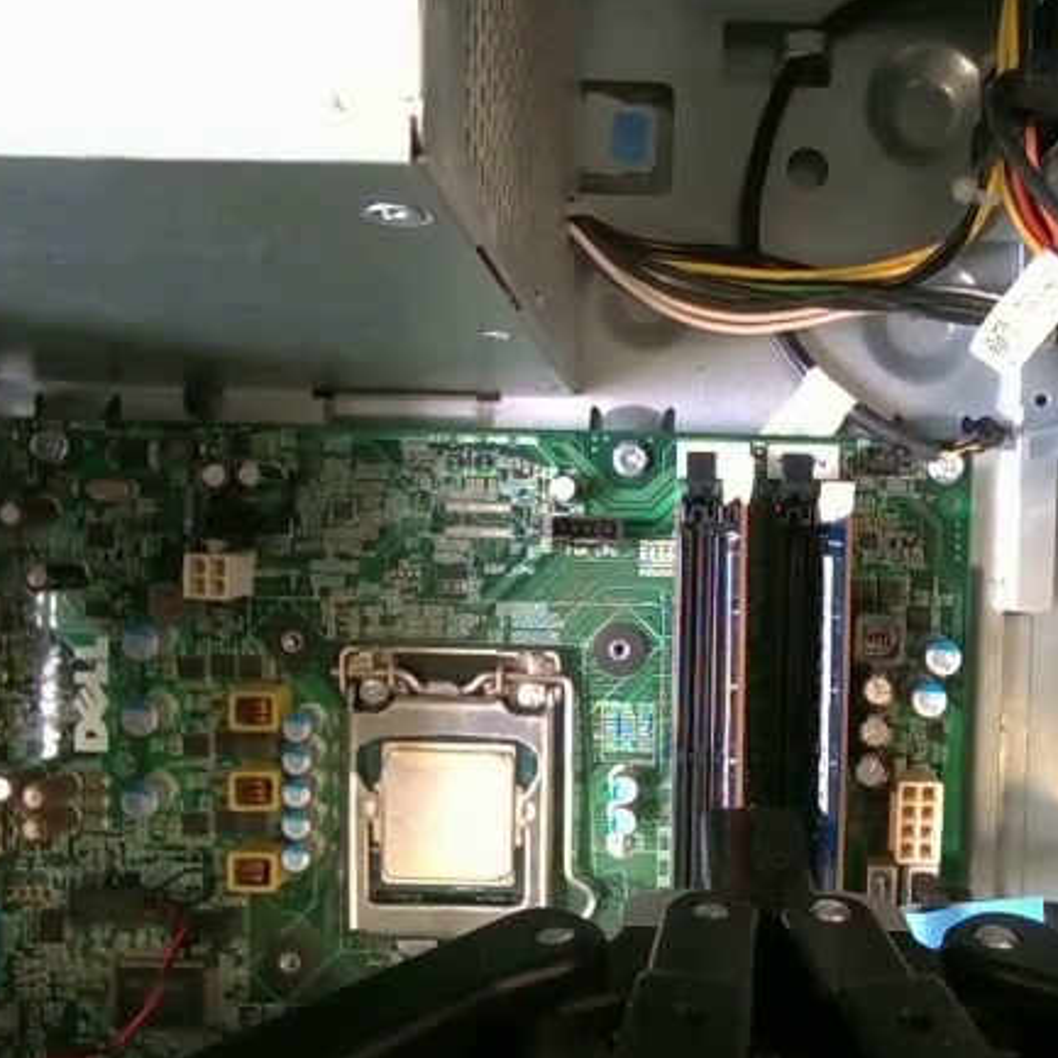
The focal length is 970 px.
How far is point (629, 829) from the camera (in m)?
0.216
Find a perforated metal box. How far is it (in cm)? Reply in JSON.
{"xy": [250, 169], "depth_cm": 8.0}
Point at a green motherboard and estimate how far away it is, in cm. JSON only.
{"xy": [179, 629], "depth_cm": 22.0}
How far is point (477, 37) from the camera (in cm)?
10.1
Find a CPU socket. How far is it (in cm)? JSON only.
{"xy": [463, 731], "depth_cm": 21.7}
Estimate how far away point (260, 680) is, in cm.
22.1
